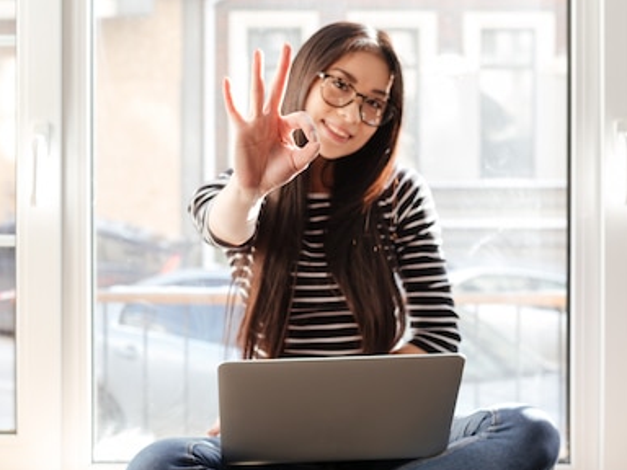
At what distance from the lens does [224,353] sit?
2.27m

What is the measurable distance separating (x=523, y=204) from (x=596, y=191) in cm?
16

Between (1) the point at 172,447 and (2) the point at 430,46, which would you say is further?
(2) the point at 430,46

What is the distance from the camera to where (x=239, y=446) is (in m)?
1.70

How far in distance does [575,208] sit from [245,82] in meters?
0.75

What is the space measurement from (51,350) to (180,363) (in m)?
0.29

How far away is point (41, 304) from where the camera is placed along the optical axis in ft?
7.15

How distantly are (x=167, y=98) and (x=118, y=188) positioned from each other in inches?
8.7

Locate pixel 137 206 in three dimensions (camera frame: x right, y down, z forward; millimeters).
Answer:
(-382, -62, 2296)

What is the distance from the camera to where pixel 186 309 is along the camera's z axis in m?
2.31

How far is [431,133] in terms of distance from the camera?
229cm

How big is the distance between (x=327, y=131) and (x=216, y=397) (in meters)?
0.69

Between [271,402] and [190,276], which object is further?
[190,276]

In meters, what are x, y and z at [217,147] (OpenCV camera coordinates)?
(-0.21, -0.19, 2.31)

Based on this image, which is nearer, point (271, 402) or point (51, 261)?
point (271, 402)

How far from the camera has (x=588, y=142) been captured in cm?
219

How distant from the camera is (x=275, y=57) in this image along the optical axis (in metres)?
2.28

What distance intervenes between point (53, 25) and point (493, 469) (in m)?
1.24

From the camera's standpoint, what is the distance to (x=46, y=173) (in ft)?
7.11

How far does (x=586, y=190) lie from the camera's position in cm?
220

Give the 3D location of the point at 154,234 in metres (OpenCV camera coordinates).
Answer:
(-0.35, 0.00, 2.30)
